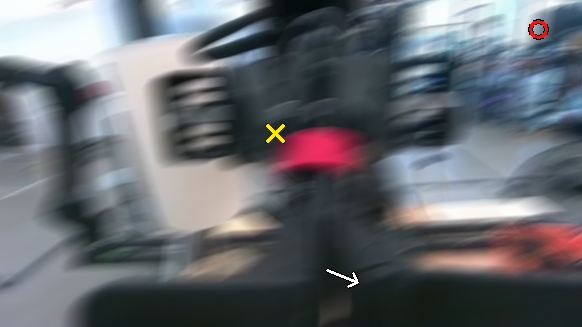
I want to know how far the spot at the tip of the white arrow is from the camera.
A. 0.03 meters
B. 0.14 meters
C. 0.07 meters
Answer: C
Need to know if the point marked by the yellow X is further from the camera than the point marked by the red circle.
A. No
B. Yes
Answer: A
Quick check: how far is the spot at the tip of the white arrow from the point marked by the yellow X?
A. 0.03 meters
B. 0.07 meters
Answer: B
